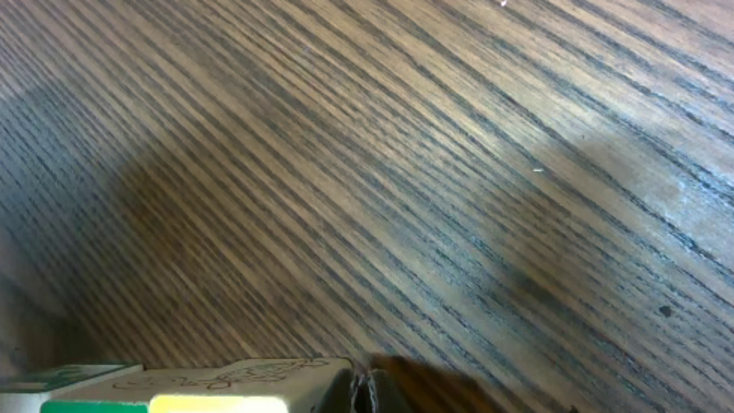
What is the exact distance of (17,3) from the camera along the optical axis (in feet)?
0.515

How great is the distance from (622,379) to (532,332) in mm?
18

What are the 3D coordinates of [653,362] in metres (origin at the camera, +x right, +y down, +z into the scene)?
(0.052, 0.029, 0.089)

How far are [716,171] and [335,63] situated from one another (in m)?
0.080

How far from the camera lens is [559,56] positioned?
3.88 inches

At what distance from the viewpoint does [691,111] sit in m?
0.090

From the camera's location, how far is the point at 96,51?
14.3cm

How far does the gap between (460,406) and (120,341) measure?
0.304 ft

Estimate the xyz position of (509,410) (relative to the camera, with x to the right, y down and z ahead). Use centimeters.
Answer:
(2.8, 4.1, 9.6)

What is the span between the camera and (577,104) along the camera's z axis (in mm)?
97

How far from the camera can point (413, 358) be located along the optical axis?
104 mm

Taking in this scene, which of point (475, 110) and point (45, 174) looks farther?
point (45, 174)

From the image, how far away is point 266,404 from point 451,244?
4.9 cm

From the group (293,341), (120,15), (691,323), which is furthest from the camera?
(120,15)

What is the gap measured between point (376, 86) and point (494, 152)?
31 mm

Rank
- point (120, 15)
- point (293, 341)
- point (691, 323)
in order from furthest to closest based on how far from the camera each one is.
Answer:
point (120, 15) → point (293, 341) → point (691, 323)

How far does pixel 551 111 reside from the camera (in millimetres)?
98

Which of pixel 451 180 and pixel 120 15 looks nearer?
pixel 451 180

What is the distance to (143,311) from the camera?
0.425 feet

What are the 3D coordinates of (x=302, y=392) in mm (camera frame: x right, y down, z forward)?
(-11, 32, 82)

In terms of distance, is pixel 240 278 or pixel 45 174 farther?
pixel 45 174

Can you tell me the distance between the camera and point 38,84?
0.495ft

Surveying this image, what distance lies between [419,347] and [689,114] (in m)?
0.068
